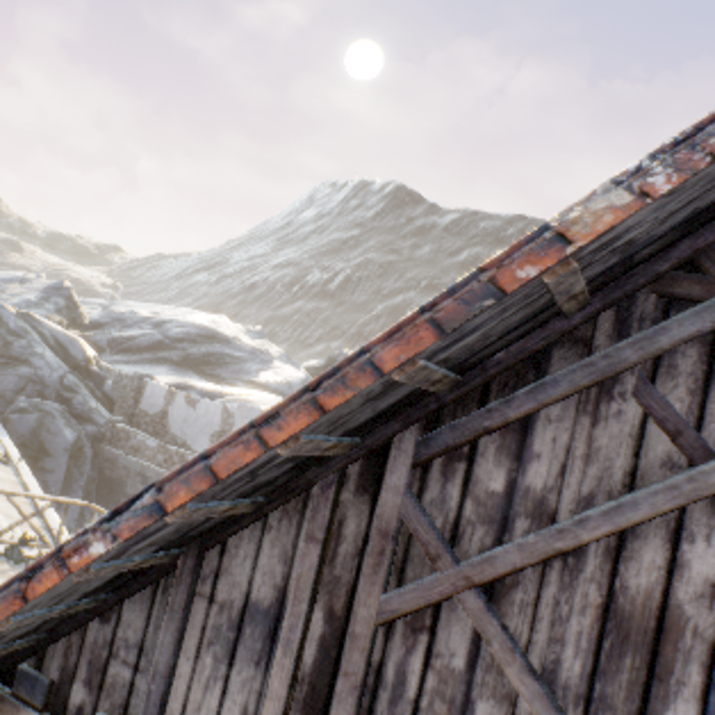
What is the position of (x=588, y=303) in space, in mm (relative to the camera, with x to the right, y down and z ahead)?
(773, -191, 2601)

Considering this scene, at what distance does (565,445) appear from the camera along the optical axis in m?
2.64

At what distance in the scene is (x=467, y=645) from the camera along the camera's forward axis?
2.68 metres

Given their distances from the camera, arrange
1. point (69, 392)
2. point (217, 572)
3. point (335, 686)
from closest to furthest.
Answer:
point (335, 686)
point (217, 572)
point (69, 392)

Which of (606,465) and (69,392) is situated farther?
(69,392)

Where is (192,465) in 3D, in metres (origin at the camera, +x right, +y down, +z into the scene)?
(-0.56, 0.36, 2.41)

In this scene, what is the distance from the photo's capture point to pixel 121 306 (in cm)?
4597

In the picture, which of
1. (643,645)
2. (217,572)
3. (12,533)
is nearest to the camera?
(643,645)

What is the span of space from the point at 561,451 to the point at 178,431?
1090 inches

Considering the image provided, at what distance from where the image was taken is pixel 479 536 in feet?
8.87

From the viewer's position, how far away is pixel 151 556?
283cm

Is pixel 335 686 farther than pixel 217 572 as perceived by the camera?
No

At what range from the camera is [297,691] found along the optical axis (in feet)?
9.40

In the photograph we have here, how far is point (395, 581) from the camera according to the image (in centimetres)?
279

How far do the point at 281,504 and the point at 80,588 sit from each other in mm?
836

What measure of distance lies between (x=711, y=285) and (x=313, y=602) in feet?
5.93

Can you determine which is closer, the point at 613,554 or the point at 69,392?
the point at 613,554

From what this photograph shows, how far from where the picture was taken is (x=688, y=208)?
224cm

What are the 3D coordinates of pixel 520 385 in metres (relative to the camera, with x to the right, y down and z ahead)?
(0.56, 0.09, 2.72)

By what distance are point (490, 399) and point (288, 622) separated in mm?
1153

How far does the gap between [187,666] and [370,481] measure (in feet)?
3.61

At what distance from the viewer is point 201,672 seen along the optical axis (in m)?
3.01

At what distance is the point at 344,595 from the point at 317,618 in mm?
146
